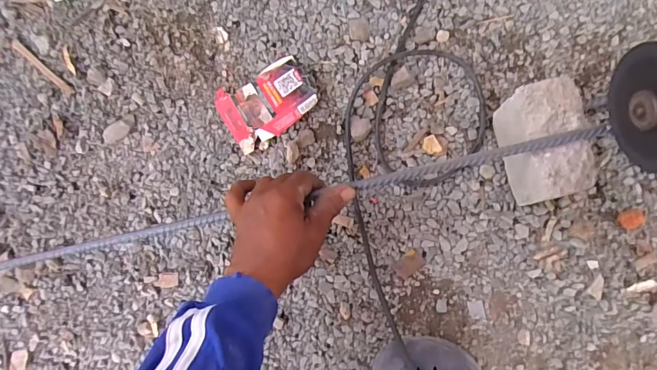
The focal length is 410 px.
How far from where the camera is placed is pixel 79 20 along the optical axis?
21.02 inches

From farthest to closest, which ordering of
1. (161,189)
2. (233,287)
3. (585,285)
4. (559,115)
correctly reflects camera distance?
(161,189) > (585,285) > (559,115) > (233,287)

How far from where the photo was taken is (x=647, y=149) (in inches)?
12.76

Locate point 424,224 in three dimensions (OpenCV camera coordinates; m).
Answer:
(0.109, 0.045, 0.465)

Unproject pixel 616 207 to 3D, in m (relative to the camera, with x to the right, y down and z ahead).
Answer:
(0.312, 0.025, 0.445)

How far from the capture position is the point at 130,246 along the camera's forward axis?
506mm

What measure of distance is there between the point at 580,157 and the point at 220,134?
0.38 metres

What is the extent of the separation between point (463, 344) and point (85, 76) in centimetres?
56.0

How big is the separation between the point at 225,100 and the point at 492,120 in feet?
1.02

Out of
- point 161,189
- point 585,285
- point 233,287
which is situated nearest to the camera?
point 233,287

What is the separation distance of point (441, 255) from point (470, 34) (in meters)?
0.26

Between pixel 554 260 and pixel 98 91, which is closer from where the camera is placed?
pixel 554 260

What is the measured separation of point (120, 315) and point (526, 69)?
1.827 feet

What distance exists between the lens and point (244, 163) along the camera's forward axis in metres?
0.49

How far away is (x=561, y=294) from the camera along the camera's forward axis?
441 mm

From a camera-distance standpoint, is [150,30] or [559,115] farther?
[150,30]

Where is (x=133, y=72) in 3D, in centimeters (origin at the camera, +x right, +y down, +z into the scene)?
(-24.7, -14.2, 52.1)

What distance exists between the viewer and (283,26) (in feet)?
1.64

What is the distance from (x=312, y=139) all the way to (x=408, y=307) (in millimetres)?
223

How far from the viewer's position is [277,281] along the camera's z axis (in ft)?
1.09

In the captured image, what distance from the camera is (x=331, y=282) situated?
0.48 metres

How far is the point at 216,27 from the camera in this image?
51.1cm

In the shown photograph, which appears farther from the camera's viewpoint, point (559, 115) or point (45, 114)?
point (45, 114)
